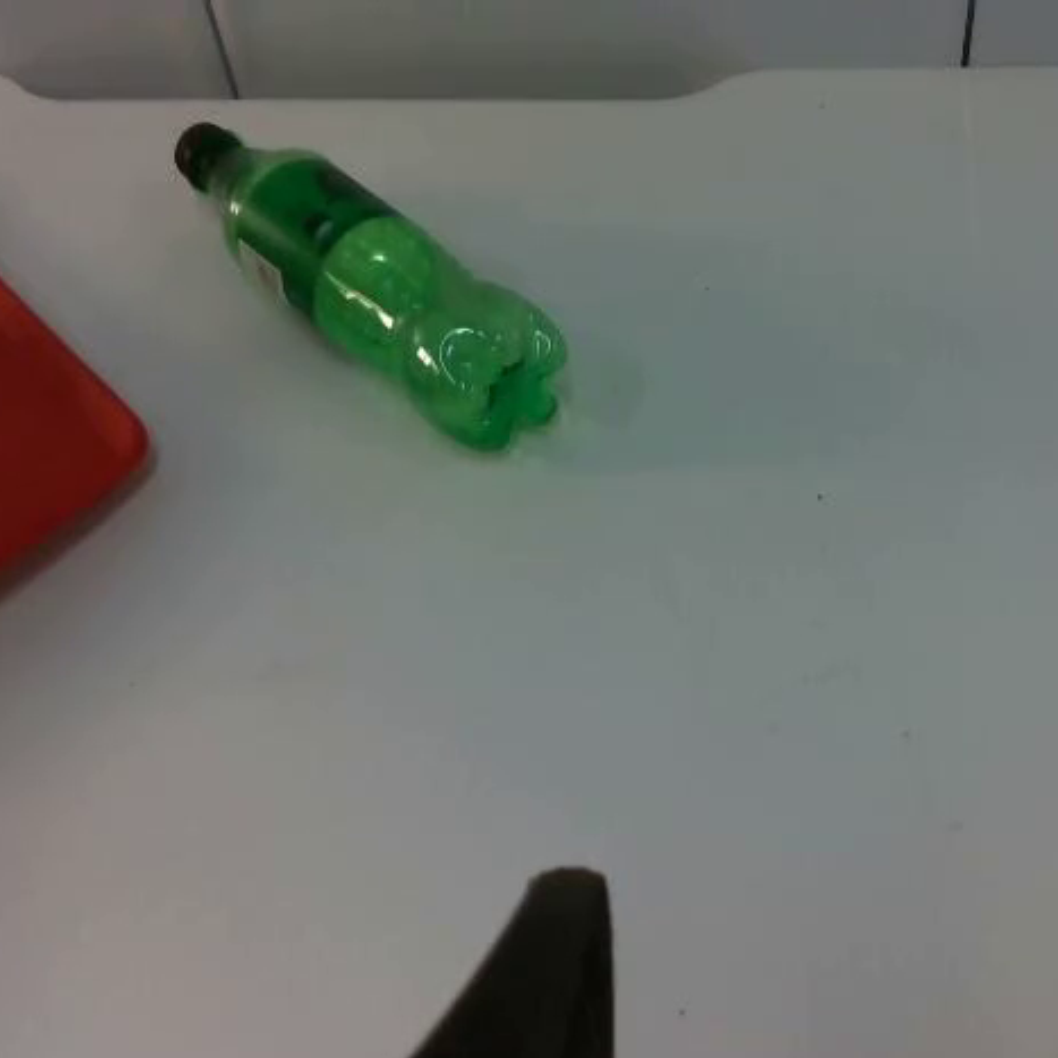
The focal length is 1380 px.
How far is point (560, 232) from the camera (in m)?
0.648
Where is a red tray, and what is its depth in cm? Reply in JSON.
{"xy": [41, 436], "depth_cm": 56.9}
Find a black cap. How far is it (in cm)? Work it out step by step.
Location: (202, 146)
Opposite edges: (183, 172), (221, 127)
Span in pixels = √((221 − 183)² + (172 − 127)²) = 59 px
Real span ≈ 2.7 cm
Distance from the camera = focal length × real span ÷ span in pixels = 1380 × 2.7 ÷ 59 = 63.2 cm
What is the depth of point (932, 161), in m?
0.670
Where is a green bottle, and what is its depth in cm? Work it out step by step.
Location: (474, 352)
Opposite edges: (326, 333), (407, 218)
Span in pixels = √((407 − 326)² + (333 − 218)²) = 141 px
Real span ≈ 5.7 cm
Distance from the camera = focal length × real span ÷ span in pixels = 1380 × 5.7 ÷ 141 = 55.8 cm
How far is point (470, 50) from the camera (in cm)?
74.1
